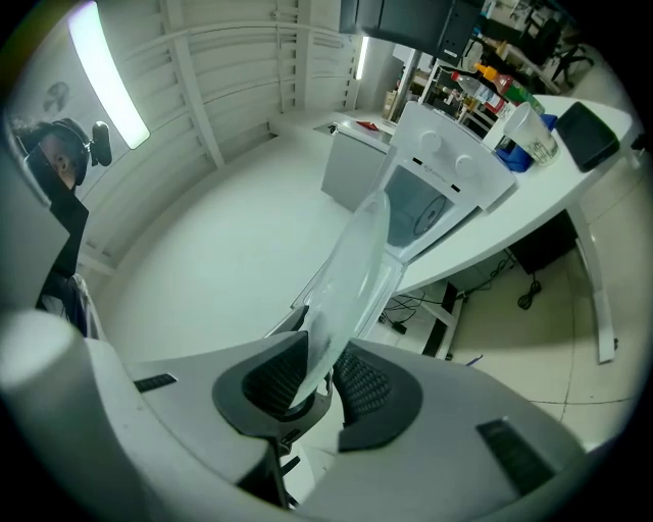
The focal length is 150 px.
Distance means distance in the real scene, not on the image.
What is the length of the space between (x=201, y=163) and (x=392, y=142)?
6.999 feet

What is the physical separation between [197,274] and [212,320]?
0.388 metres

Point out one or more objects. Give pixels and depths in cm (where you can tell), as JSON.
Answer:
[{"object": "microwave", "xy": [438, 188], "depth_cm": 29.5}, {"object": "plate", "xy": [351, 270]}]

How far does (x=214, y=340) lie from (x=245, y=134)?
7.648ft

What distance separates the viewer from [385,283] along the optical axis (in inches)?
20.05

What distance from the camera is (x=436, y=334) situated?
1.014 m

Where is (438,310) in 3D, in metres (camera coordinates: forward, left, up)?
(0.927, -0.805, -0.367)

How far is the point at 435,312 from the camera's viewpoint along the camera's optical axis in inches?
36.37

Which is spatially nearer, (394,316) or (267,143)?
(394,316)

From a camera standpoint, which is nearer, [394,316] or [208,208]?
[394,316]

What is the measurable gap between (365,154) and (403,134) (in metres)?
0.770

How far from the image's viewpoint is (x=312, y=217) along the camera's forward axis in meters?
1.279

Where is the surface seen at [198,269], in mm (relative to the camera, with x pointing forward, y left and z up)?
(1014, 990, -84)

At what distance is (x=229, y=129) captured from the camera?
53.42 inches

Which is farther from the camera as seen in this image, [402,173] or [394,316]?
[394,316]

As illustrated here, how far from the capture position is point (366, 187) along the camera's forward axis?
102.0 cm

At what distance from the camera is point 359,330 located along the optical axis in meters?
0.438

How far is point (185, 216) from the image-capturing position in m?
1.201
